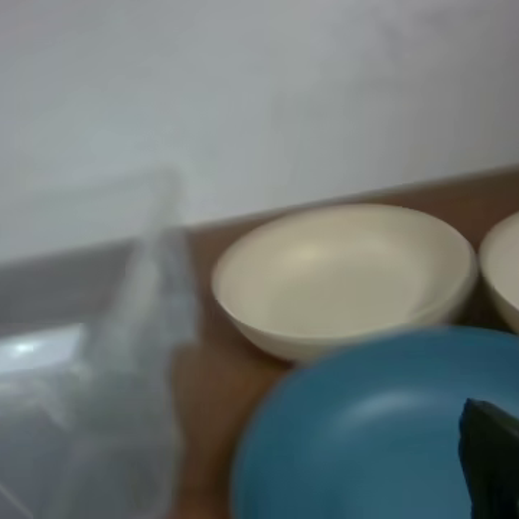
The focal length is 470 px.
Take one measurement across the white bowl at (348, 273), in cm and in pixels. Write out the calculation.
Real size ≈ 19.9 cm
Edges: (223, 309), (466, 240)
Size in the image = sqrt((466 - 223)^2 + (309 - 240)^2) = 253 px
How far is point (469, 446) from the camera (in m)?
0.09
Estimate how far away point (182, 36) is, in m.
0.54
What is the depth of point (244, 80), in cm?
55.1
